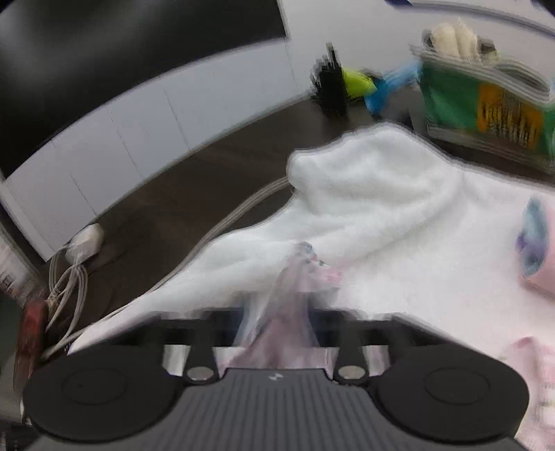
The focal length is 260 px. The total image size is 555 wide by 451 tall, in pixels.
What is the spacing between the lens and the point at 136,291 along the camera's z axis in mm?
273

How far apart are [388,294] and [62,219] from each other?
1.797 meters

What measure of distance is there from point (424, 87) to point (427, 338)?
1.642 ft

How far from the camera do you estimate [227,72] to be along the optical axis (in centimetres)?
160.3

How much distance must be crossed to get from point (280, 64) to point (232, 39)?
1.679ft

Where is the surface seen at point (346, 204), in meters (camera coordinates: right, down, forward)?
(0.066, -0.030, 0.243)

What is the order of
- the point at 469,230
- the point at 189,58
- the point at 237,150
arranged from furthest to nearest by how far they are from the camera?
1. the point at 189,58
2. the point at 237,150
3. the point at 469,230

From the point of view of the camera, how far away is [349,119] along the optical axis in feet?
1.601

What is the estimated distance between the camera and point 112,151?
52.16 inches

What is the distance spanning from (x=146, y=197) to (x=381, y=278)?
0.428 metres

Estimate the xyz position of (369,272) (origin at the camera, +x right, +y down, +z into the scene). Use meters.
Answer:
(0.078, 0.031, 0.209)

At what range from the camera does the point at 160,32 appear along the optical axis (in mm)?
1155

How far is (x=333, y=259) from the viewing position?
209mm

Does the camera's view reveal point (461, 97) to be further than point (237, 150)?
No

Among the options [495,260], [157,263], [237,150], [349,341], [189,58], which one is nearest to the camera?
[349,341]

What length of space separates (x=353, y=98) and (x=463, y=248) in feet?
1.586

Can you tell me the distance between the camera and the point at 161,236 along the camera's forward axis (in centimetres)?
34.1

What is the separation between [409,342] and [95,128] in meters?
1.736

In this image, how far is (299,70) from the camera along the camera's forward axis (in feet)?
6.582

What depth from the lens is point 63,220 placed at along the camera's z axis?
4.054 feet

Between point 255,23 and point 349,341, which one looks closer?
point 349,341

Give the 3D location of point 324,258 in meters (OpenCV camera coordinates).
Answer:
(0.039, 0.019, 0.209)
